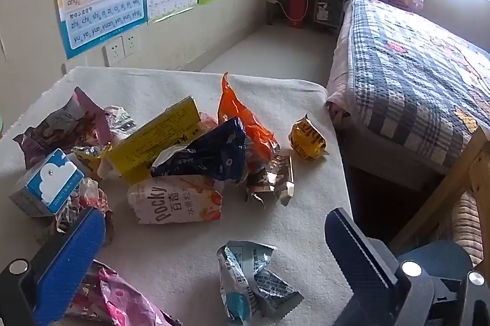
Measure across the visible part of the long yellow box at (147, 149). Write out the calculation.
Actual size: about 10.8 cm
Endpoints: (117, 170), (198, 115)
Size in pixels = sqrt((198 - 117)^2 + (170 - 115)^2) = 98 px
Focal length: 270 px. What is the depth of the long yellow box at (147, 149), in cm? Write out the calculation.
Depth = focal length * actual size / size in pixels = 270 * 10.8 / 98 = 29.8 cm
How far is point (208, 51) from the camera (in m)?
1.539
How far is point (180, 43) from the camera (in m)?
1.274
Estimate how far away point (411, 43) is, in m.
0.775
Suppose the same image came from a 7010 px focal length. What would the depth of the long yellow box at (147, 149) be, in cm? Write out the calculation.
Depth = focal length * actual size / size in pixels = 7010 * 10.8 / 98 = 772.5 cm
